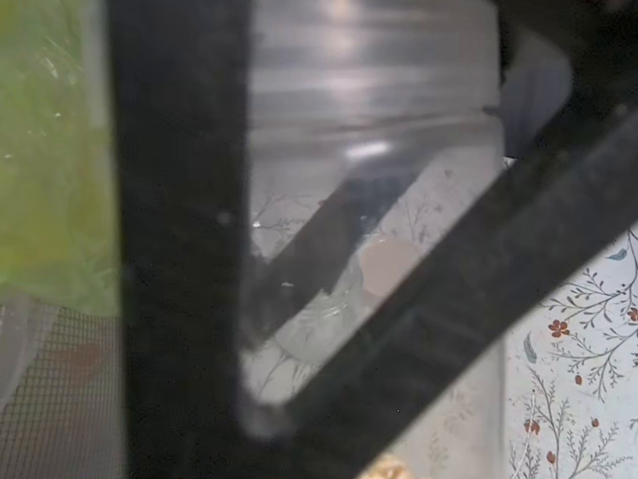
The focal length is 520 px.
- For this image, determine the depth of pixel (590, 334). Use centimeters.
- 42.3 cm
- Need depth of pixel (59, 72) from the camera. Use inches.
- 7.9 in
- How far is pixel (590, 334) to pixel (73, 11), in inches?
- 16.6 in
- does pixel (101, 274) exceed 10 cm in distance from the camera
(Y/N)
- Y
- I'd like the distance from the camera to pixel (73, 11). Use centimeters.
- 22.9 cm
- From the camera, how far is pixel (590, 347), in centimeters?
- 41.5 cm
